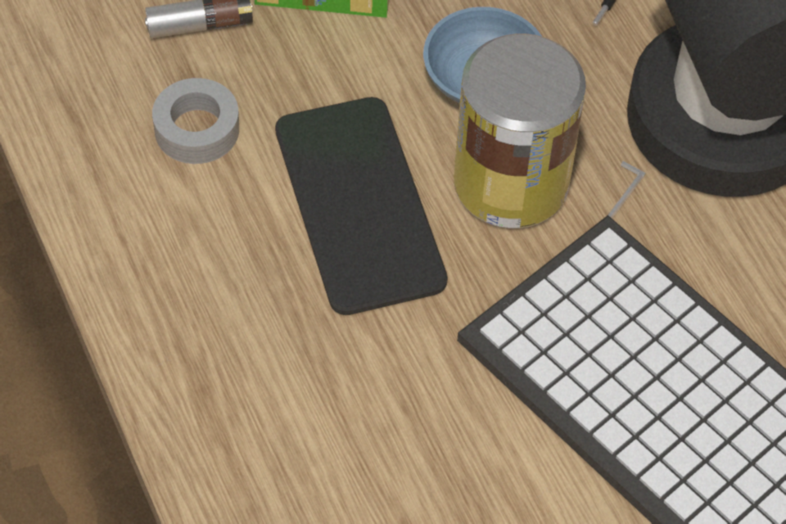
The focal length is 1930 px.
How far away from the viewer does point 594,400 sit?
1.141 metres

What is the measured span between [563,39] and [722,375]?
0.282 meters

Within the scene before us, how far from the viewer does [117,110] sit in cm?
126.8

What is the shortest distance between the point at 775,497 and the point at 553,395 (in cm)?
14.0

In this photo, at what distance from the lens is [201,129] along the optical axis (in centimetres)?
126.1

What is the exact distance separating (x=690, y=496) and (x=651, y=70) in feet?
0.972

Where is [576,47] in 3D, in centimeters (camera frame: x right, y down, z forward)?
(12.4, -14.5, 130.5)

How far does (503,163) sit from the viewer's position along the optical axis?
3.815ft

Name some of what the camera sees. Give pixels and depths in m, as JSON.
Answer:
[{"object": "hex key", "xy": [629, 189], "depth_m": 1.238}]

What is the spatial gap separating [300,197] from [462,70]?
15.0 cm

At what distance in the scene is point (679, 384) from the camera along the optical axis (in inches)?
45.09

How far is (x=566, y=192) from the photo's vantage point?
48.28 inches

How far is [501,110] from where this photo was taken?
44.73 inches

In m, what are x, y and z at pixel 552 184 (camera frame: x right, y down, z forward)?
(0.098, -0.048, 1.190)

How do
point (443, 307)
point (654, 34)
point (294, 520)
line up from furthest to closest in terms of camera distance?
1. point (654, 34)
2. point (443, 307)
3. point (294, 520)

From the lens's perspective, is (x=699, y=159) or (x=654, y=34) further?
(x=654, y=34)

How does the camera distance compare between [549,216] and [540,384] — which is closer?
[540,384]

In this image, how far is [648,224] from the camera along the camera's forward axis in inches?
48.34
